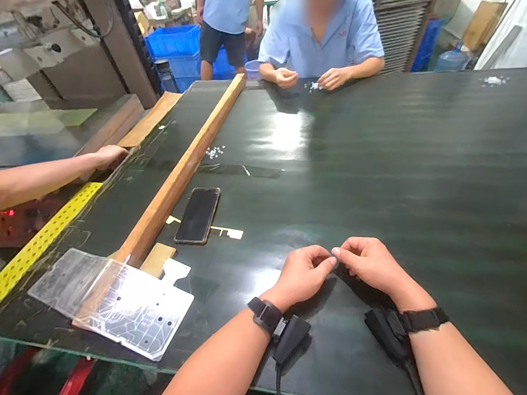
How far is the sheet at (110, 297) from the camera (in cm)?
45.3
